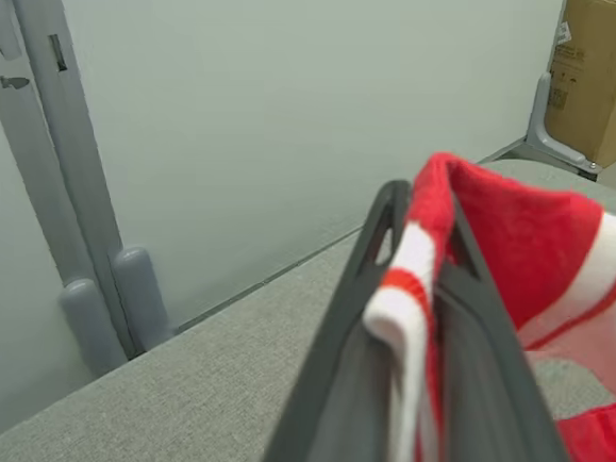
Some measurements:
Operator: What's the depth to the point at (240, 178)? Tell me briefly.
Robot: 623 millimeters, roughly.
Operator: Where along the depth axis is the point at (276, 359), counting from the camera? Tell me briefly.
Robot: Estimated at 330 millimeters.
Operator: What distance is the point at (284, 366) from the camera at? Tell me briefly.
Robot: Depth: 325 millimeters.
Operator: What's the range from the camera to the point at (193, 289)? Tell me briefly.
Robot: Estimated at 660 millimeters.
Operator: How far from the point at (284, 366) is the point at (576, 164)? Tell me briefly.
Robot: My estimate is 927 millimeters.
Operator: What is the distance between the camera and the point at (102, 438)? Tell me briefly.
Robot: It's 307 millimeters away.
